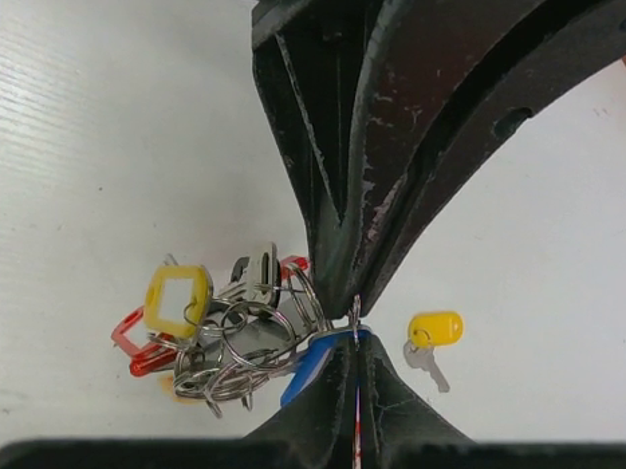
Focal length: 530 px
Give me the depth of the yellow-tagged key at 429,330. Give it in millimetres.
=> 350 mm.
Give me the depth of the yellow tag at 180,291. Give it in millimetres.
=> 162 mm.
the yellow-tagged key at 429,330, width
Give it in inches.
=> 0.9 in.
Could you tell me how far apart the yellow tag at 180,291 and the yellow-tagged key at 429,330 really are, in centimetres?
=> 21.4 cm.
